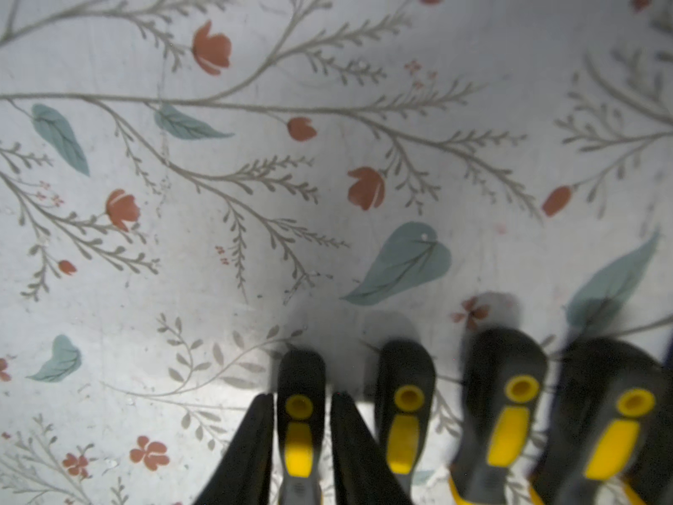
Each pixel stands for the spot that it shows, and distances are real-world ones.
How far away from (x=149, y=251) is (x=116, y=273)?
0.051 feet

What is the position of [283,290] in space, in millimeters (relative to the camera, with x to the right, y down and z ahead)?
(-18, 12, 92)

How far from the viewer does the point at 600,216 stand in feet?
0.29

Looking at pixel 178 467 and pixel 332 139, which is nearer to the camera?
pixel 332 139

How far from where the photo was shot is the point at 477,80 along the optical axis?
79 mm

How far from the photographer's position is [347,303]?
9.4 centimetres

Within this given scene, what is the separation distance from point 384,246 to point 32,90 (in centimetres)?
11.7

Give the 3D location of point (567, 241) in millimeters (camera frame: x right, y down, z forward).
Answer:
(66, -3, 90)

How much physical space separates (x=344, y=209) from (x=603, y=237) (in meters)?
0.07

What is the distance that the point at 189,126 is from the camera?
0.08 metres

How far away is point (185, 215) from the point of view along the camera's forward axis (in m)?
0.09

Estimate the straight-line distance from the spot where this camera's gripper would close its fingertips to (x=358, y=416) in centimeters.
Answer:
2.2

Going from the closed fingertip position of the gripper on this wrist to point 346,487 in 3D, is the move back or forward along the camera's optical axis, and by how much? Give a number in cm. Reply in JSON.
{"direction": "back", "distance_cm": 2.1}

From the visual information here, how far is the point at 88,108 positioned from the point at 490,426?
149mm

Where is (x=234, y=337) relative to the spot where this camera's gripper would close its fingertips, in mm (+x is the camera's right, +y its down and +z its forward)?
(-26, -21, 1)

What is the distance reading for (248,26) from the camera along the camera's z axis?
0.241 feet

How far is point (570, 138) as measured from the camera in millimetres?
83

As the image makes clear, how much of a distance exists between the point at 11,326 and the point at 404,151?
5.99 inches

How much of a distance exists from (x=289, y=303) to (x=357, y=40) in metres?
0.07

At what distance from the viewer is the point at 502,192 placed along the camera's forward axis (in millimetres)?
86

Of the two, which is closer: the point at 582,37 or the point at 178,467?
the point at 582,37

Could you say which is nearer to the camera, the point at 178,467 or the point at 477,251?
the point at 477,251

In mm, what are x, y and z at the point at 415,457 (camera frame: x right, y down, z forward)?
(24, 59, 92)

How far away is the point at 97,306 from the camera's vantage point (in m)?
0.09

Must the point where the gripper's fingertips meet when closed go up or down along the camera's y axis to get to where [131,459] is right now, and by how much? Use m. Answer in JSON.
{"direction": "down", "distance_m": 0.031}
